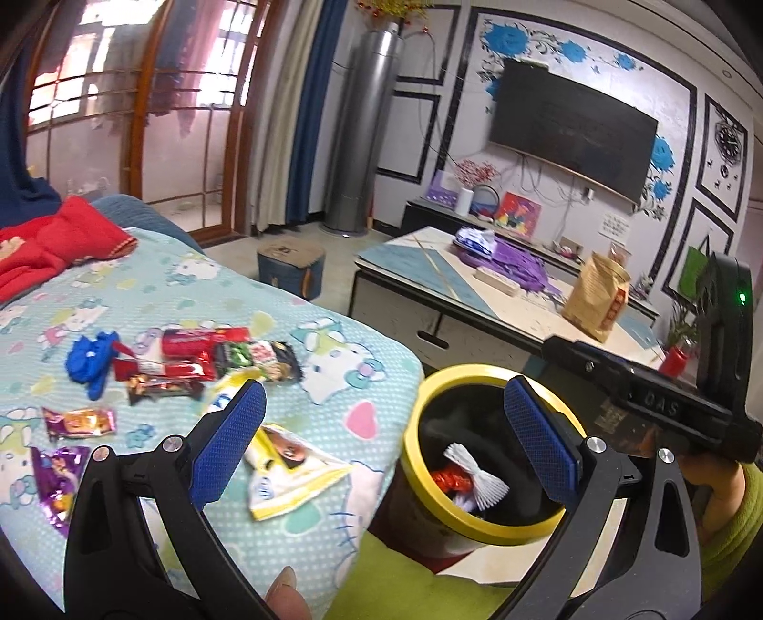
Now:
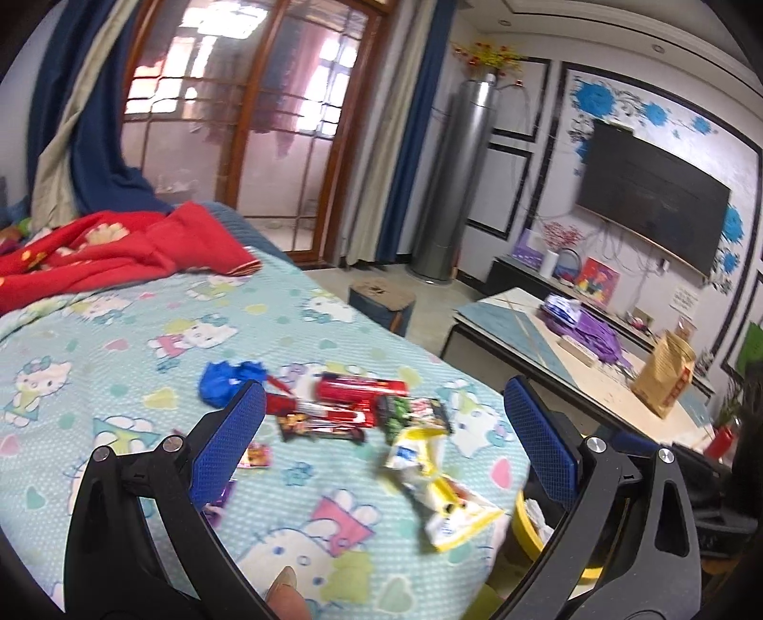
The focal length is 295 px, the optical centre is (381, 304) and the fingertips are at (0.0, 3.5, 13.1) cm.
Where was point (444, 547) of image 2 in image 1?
[263, 513]
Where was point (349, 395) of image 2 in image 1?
[188, 348]
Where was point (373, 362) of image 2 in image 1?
[228, 314]
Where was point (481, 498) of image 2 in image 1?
[320, 452]
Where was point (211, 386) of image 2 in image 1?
[71, 362]
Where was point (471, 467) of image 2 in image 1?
[320, 415]
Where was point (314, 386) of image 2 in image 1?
[161, 346]
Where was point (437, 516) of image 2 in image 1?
[256, 475]
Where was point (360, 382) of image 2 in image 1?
[198, 333]
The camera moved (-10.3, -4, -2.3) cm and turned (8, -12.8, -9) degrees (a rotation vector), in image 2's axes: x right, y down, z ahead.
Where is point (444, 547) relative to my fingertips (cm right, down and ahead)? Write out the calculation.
Match in image 1: (263, 513)
Lens distortion: too large to triangulate
Depth by eye ≈ 14.8 cm
Right of the camera ≈ 4.3 cm
Down from the camera ≈ 16.8 cm
Offset = (right, down, depth) - fingertips = (4.3, 16.8, 14.8) - (0.0, 3.5, 13.1) = (4.3, 13.3, 1.7) cm
Would the fingertips close on that exact spot? no
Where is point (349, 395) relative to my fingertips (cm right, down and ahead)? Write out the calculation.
Match in image 1: (188, 348)
Lens distortion: too large to triangulate
Depth by eye ≈ 28.7 cm
Right of the camera ≈ -3.3 cm
Down from the camera ≈ 9.2 cm
Offset = (right, down, depth) - fingertips = (-3.3, 9.2, 28.7) - (0.0, 3.5, 13.1) = (-3.3, 5.7, 15.6) cm
Would the fingertips close on that exact spot? no
